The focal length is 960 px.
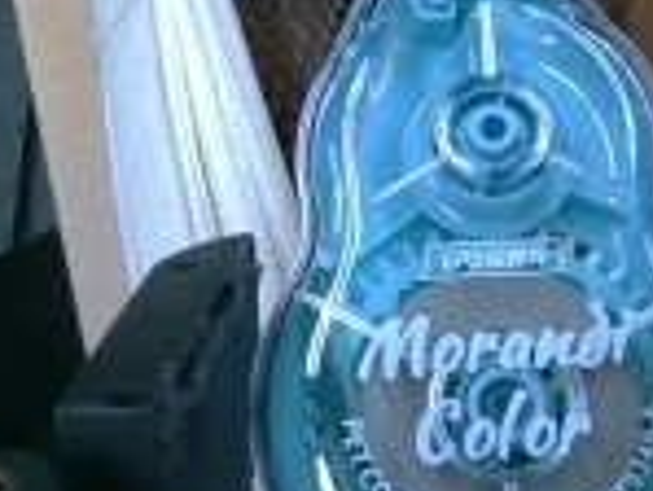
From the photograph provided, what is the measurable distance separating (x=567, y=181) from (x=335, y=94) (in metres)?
0.024

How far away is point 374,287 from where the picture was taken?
0.285ft

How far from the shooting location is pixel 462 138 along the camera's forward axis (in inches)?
3.44

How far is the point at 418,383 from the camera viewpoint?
0.084 m

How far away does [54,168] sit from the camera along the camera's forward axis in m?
0.241

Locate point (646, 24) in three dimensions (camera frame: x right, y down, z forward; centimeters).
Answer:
(4.9, -3.4, 14.2)

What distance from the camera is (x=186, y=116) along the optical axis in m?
0.136

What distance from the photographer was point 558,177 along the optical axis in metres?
0.086

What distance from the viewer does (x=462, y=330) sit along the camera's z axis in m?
0.084

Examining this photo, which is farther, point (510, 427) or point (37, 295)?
point (37, 295)

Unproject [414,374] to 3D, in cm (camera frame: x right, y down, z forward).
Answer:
(0.8, 1.1, 8.4)

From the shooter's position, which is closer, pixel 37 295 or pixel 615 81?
pixel 615 81

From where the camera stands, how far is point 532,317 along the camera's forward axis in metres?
0.084

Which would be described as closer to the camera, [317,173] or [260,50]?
[317,173]

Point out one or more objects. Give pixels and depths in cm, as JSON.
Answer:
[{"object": "teal correction tape", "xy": [497, 300], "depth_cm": 8.5}]

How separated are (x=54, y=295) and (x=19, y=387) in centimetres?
3.3

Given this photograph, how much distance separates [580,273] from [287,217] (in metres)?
0.052
